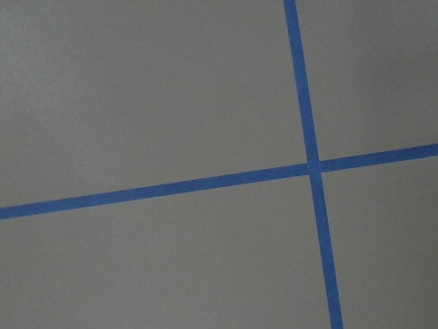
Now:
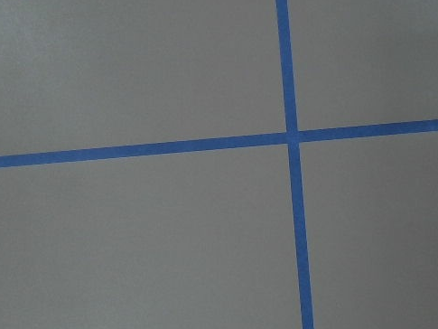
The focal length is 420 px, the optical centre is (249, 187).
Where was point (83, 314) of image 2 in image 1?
out of view
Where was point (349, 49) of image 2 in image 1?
[365, 73]
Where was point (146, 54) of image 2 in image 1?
[158, 92]
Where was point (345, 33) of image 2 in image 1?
[360, 58]
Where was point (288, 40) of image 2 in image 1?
[302, 68]
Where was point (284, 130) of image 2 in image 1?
[304, 161]
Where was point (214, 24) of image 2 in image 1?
[225, 58]
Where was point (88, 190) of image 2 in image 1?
[106, 235]
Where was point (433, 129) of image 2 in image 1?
out of view
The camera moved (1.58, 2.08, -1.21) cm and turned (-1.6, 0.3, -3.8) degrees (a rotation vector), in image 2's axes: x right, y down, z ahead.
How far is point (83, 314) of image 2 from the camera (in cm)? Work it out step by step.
Match in image 1: out of view, so can't triangulate
Estimated depth: about 37.1 cm
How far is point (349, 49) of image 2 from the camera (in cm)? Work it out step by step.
Match in image 1: (365, 73)
Lens distortion: small
Without the rotation = (365, 73) rotated by (1.6, -0.3, 3.8) degrees = (371, 68)
Parallax in x = 371 - 349 = 22 px
Pixels from centre = 371 - 249 = 122 px
Depth = (focal length * move right - pixels from centre * move ahead) / parallax = (420 * 1.58 - 122 * (-1.21)) / 22 = (663.6 - (-147.62)) / 22 = 811.22 / 22 = 36.9 cm
